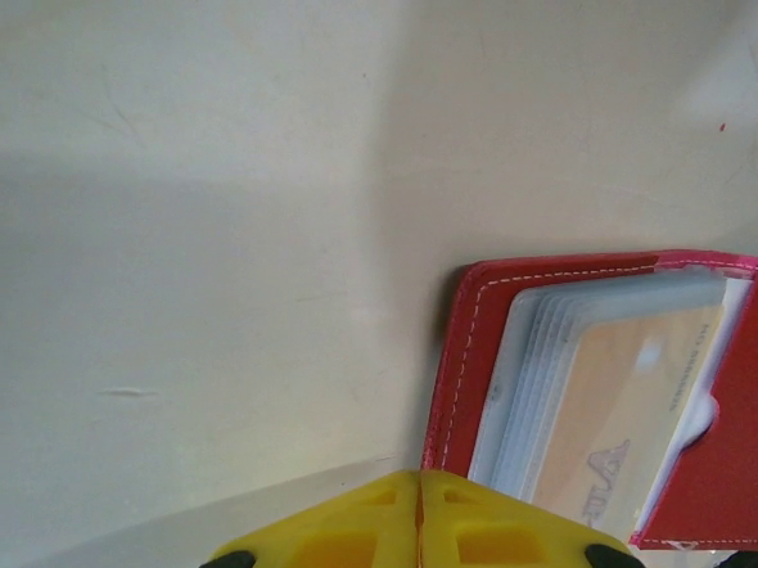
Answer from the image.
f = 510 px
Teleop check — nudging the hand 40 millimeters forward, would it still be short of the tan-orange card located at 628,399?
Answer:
nope
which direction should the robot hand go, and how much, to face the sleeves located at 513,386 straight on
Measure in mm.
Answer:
18 millimeters to the right / 17 millimeters up
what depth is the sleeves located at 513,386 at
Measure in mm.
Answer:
96 millimeters
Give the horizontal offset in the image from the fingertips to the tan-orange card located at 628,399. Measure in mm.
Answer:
47 millimeters to the right
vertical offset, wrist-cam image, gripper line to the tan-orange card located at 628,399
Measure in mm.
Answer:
5 millimeters up
